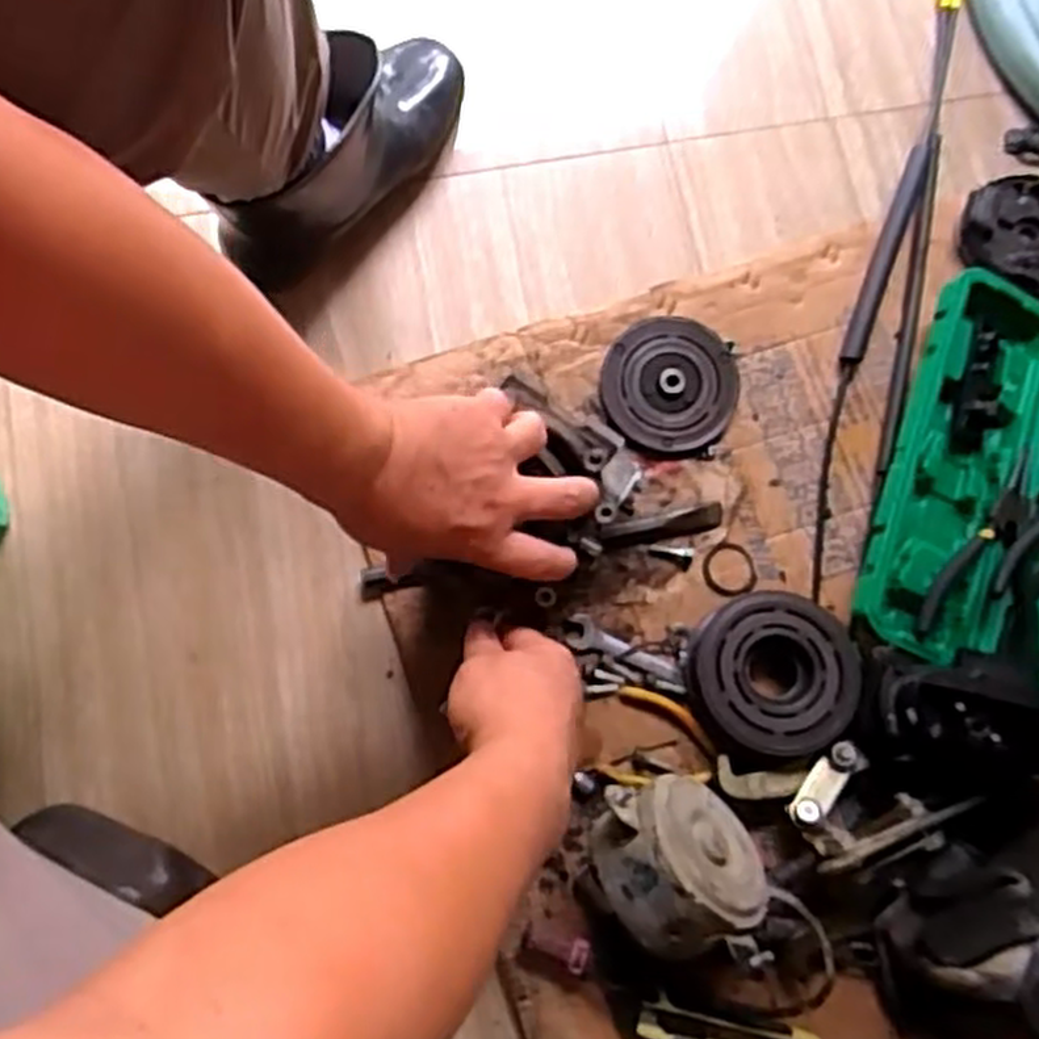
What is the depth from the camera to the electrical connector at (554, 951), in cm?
64.5
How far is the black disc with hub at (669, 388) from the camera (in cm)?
73.9
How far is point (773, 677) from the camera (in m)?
0.66
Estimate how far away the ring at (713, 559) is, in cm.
72.1
